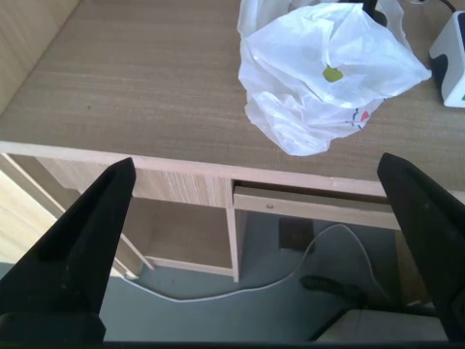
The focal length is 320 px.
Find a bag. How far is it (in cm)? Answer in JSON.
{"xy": [327, 63], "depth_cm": 30.7}
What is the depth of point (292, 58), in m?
0.32
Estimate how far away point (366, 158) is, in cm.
36.1
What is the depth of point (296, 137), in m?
0.32
